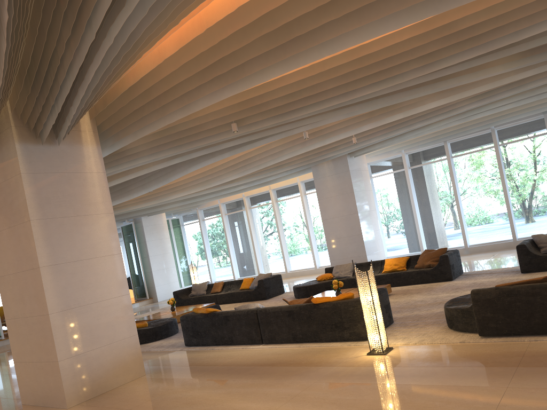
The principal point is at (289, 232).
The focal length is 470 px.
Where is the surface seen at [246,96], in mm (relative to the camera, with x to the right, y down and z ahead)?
(-669, -2090, 7306)

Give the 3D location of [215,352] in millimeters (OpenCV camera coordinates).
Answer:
(-1223, 1970, 7787)

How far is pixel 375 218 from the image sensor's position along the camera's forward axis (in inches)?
572

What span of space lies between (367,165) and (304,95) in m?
9.21

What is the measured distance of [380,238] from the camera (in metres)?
14.6

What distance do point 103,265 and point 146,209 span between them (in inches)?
451

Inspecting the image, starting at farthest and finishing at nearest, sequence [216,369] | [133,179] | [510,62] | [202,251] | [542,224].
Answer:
[202,251] → [542,224] → [133,179] → [510,62] → [216,369]

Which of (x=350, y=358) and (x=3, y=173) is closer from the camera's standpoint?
(x=350, y=358)

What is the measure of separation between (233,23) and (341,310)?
3.92m

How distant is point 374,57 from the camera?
6.49m

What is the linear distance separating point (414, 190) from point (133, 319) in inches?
424

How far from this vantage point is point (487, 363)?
15.6ft

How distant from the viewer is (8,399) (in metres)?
7.33

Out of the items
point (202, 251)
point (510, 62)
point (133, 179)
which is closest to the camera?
point (510, 62)

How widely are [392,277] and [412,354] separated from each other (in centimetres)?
529

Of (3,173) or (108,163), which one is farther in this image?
(108,163)

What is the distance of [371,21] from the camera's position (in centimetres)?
472

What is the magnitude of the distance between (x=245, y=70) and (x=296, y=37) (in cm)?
74

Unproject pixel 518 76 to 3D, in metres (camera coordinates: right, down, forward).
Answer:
(3.94, -2.68, 8.14)

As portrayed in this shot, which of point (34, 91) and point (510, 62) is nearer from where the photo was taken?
point (34, 91)

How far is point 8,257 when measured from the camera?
21.7 ft

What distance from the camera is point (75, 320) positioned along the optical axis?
642cm

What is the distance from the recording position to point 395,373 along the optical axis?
4996 mm
